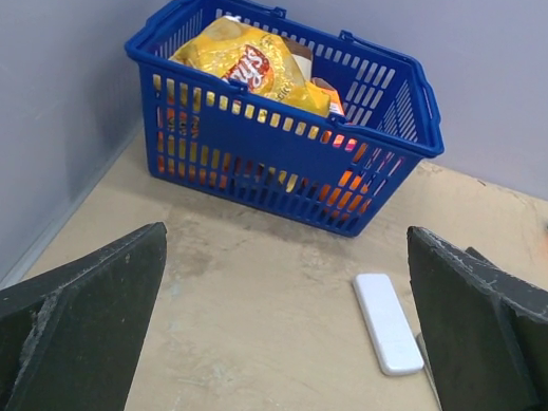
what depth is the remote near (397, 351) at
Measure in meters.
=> Approximately 0.487m.
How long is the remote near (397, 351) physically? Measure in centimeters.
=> around 13.1cm
